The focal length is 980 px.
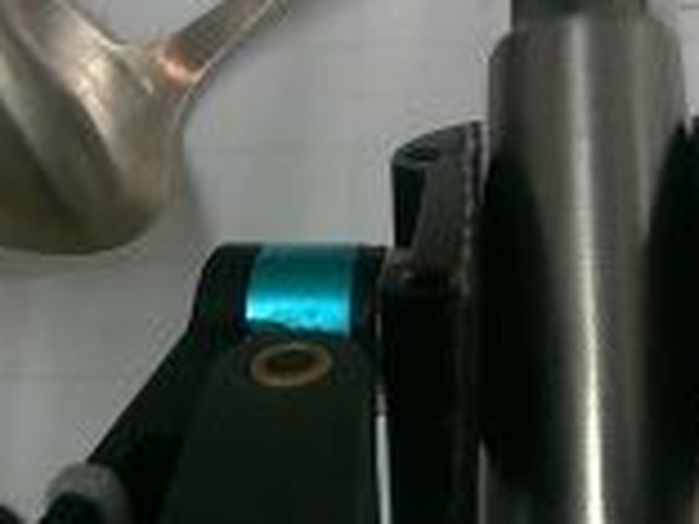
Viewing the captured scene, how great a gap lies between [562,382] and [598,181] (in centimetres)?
1.8

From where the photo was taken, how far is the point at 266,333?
72 millimetres

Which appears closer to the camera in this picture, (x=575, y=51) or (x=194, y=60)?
(x=575, y=51)

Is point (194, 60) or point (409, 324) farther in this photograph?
point (194, 60)

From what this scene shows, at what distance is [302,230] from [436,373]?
10.5 cm

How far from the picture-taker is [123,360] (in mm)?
172

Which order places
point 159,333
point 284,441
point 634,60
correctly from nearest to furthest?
point 284,441, point 634,60, point 159,333

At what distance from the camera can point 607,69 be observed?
0.086 m

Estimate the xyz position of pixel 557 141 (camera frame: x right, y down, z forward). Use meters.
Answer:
(0.019, -0.011, 0.085)

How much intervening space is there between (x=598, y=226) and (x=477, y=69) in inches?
3.88

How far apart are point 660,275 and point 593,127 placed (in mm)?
14

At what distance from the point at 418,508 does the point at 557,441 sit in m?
0.012

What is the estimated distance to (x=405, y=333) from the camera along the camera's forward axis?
69 millimetres

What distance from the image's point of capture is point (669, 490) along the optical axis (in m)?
0.074

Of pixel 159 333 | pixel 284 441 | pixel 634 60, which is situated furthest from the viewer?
pixel 159 333

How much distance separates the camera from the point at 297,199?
0.174 metres

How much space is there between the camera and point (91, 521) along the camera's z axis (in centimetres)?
6.2

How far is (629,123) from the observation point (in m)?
0.084

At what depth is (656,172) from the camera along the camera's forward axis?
0.083 metres

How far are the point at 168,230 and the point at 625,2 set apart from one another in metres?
0.105

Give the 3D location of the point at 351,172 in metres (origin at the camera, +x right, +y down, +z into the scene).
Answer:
(0.001, -0.016, 0.173)

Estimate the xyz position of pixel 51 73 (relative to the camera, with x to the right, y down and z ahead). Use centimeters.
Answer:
(-5.0, -3.2, 17.1)
